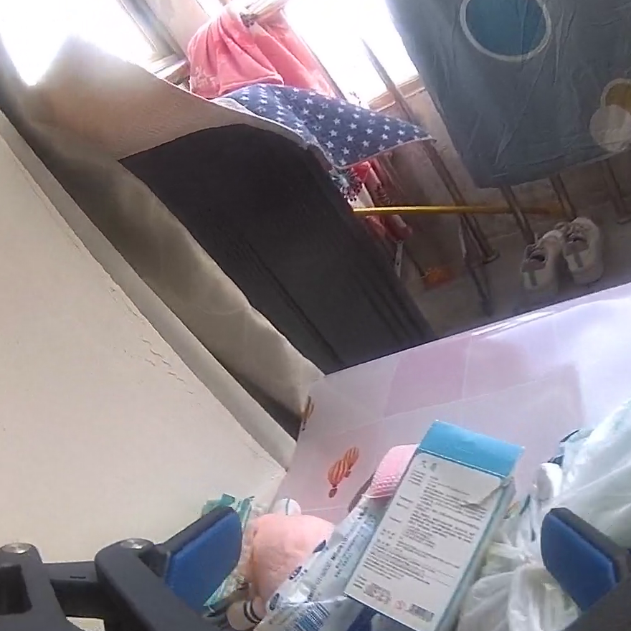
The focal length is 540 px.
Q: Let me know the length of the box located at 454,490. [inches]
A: 5.4
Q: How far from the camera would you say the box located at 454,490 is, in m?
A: 0.349
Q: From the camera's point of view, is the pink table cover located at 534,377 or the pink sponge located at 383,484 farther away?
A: pink table cover
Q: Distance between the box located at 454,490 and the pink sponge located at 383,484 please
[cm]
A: 7.1
